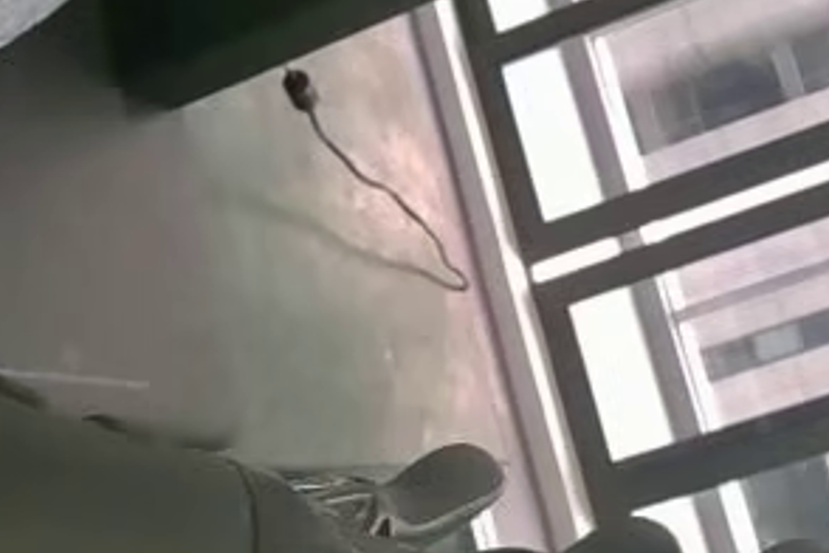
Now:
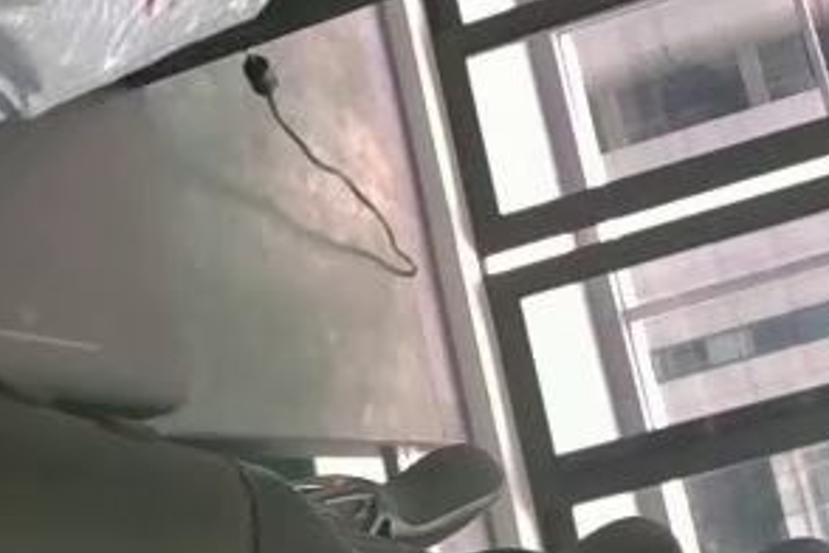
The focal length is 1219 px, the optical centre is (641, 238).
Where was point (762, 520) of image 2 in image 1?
[819, 515]
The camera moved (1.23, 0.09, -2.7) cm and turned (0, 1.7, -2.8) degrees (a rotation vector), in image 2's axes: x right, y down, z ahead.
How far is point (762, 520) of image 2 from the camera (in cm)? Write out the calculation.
Match in image 1: (819, 515)
Lens distortion: small
With the camera's turn undone = (819, 515) rotated by (0, -1.7, 2.8) degrees = (769, 521)
Disparity in x = 769 - 762 = 7 px, too small to triangulate
Depth ≈ 250.2 cm
